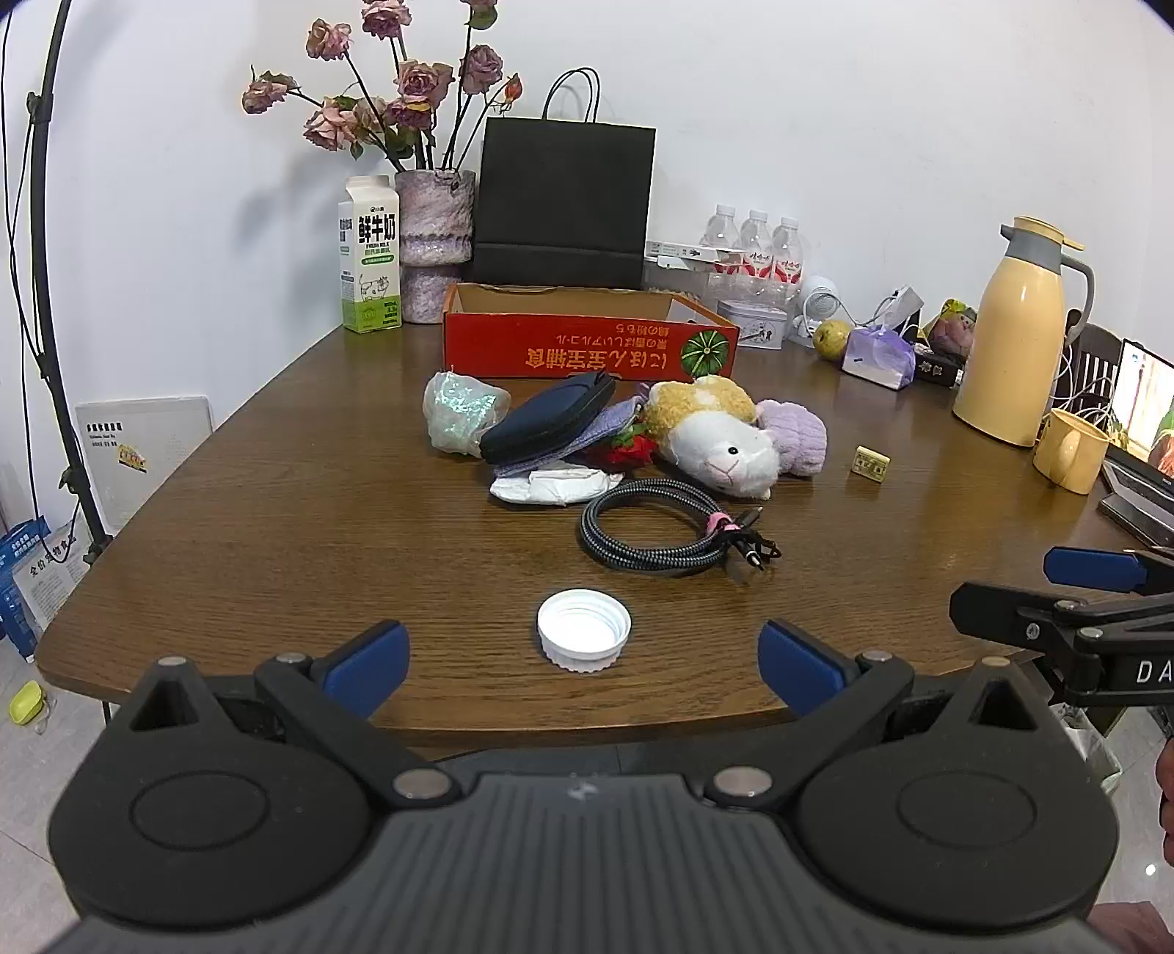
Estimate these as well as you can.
- The milk carton at [368, 216] stays put while the white plastic cap at [585, 627] is moved to it. Is that move closer to the camera or farther from the camera?
[A] farther [B] closer
- A
- In the picture, would the milk carton at [368, 216] be moved right or left to get to the yellow jug?
[A] right [B] left
- A
- quick one: does the white plastic cap at [585, 627] move right or left to get to the yellow jug?
[A] left [B] right
- B
